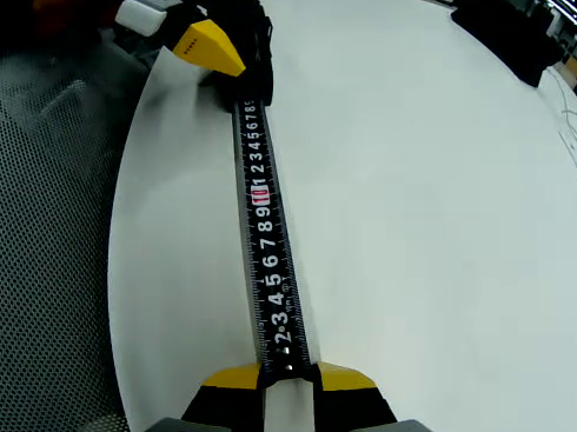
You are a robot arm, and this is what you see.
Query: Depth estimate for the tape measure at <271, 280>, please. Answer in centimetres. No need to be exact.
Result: Around 13 centimetres
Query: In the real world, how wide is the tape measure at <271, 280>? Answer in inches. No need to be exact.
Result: Around 1 inch
